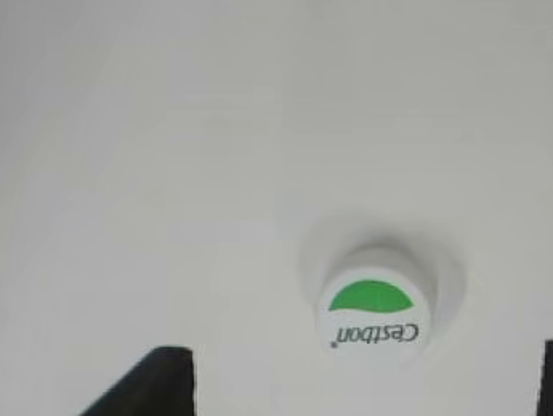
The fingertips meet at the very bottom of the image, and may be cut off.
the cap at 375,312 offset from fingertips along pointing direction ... 6 cm
